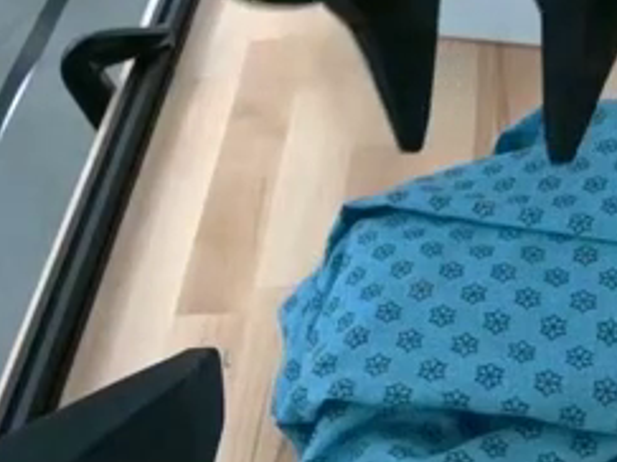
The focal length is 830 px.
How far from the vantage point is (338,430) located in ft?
0.986

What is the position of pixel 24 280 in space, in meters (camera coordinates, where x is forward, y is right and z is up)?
(1.726, -0.549, -0.098)

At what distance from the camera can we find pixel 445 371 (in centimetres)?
28.5

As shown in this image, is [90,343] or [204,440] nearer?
[204,440]

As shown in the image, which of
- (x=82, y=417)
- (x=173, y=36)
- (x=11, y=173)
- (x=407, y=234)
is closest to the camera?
(x=82, y=417)

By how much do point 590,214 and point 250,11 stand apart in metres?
0.356

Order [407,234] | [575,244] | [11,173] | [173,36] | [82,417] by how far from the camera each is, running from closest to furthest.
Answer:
[82,417] → [575,244] → [407,234] → [173,36] → [11,173]

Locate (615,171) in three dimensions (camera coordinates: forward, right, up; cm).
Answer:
(32.0, 12.5, 2.4)

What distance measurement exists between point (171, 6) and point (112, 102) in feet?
0.319

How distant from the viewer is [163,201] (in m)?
0.506

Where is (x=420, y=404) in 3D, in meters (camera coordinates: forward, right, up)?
(0.285, 0.040, -0.061)

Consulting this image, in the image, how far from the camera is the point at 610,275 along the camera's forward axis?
0.950 feet

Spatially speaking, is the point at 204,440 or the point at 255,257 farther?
the point at 255,257

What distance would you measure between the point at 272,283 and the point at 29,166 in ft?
5.333

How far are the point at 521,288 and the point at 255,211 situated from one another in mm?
213

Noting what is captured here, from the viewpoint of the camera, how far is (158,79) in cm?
56.4

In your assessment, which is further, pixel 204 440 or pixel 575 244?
pixel 575 244

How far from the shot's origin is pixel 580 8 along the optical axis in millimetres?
253

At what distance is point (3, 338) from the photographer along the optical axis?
1.648 metres

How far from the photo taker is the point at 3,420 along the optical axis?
431 mm

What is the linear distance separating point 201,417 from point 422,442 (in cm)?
20.3

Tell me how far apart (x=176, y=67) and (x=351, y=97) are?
0.138 m

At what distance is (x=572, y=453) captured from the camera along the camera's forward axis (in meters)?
0.267
